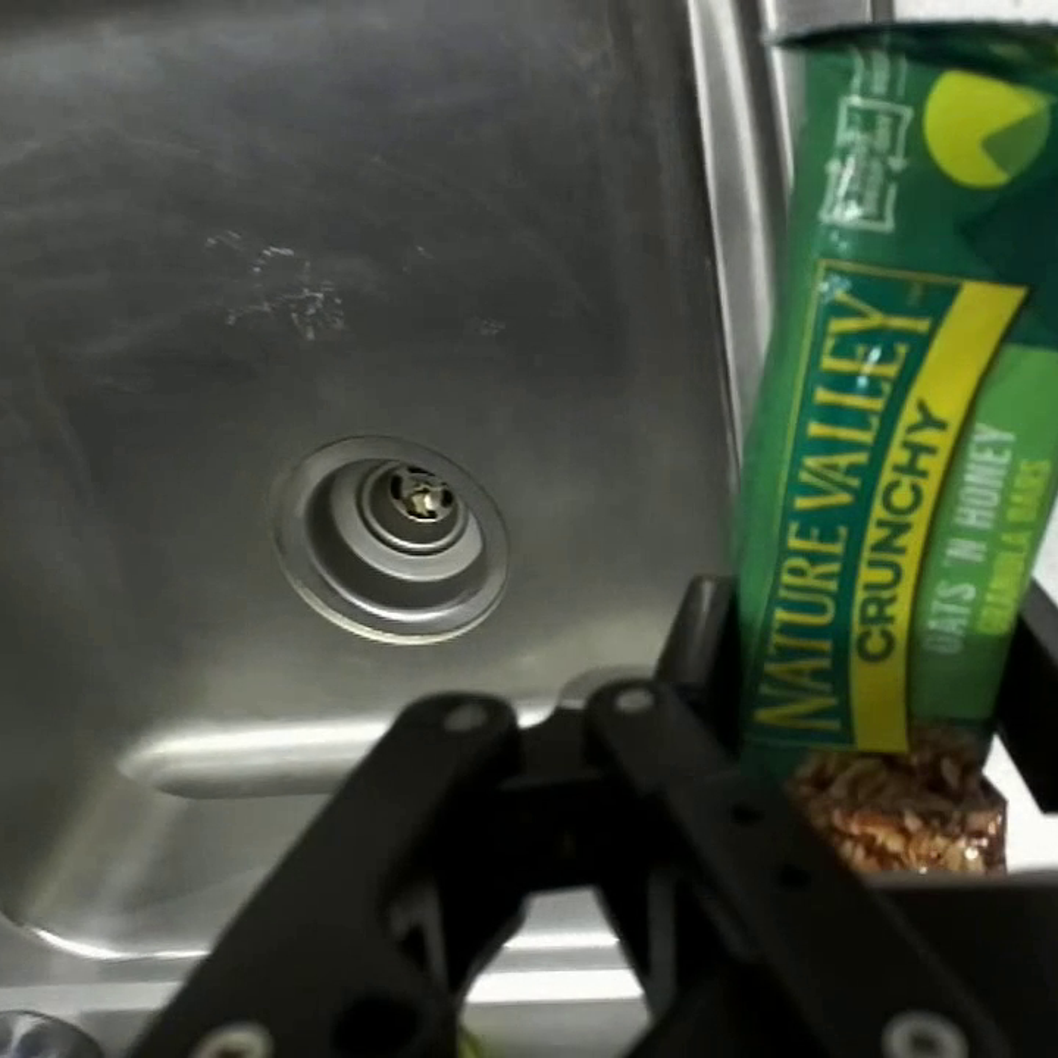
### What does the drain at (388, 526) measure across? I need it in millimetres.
about 114 millimetres

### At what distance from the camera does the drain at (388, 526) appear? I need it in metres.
about 0.54 metres

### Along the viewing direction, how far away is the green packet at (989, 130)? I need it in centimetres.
about 11 centimetres

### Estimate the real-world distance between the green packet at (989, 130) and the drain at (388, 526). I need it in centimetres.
about 46 centimetres

